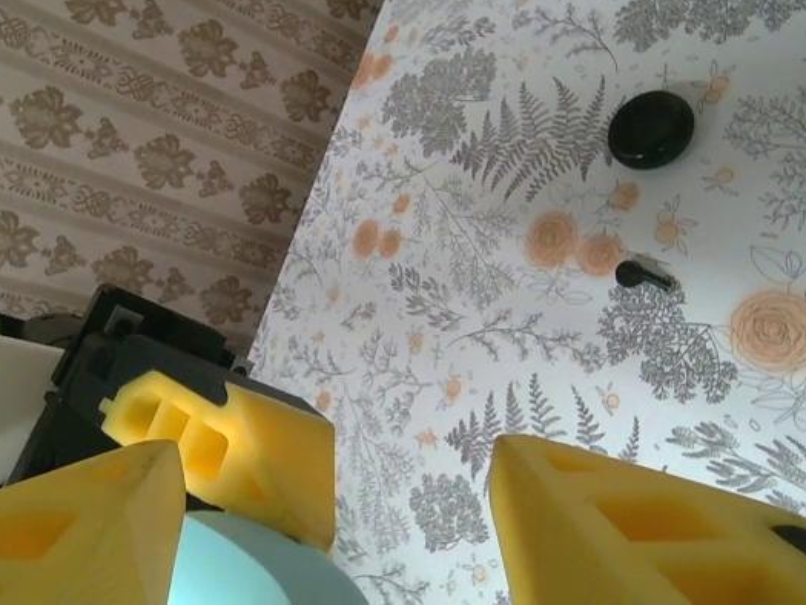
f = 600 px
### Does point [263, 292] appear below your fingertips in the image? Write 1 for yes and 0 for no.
0.

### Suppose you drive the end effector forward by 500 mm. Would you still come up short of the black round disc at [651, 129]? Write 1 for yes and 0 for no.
0

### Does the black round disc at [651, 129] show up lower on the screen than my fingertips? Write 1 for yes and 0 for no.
0.

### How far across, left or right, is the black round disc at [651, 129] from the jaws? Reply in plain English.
My estimate is 191 mm to the right.

